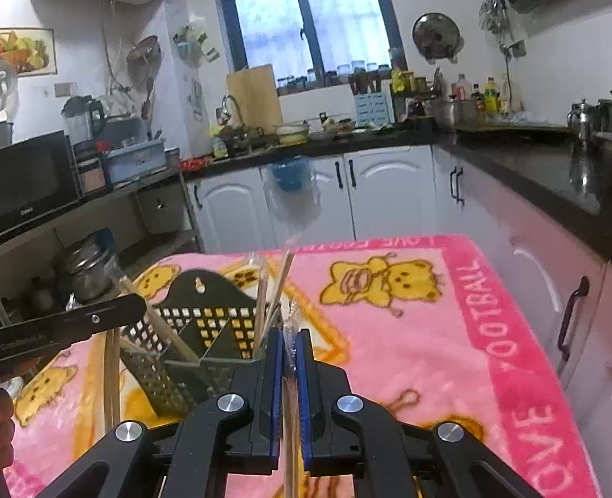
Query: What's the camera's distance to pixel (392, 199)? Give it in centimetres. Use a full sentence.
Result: The camera is separated from pixel (392, 199) by 147.7 cm.
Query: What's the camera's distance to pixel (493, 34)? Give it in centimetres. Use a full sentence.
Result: The camera is separated from pixel (493, 34) by 130.9 cm.
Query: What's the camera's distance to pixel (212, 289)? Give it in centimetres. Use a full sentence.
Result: The camera is separated from pixel (212, 289) by 33.0 cm.
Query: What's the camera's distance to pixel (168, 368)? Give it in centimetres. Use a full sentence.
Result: The camera is separated from pixel (168, 368) by 29.2 cm.
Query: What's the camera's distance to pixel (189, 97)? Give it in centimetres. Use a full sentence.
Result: The camera is separated from pixel (189, 97) by 184.5 cm.
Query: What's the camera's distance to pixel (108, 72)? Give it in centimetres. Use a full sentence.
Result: The camera is separated from pixel (108, 72) by 144.0 cm.
